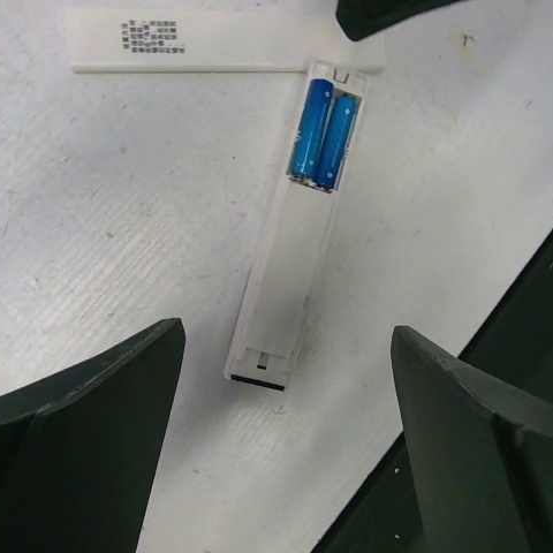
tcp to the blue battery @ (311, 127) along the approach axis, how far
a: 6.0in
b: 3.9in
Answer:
b
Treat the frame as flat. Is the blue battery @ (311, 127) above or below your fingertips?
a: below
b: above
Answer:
b
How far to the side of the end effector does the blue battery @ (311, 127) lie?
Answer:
0.3in right
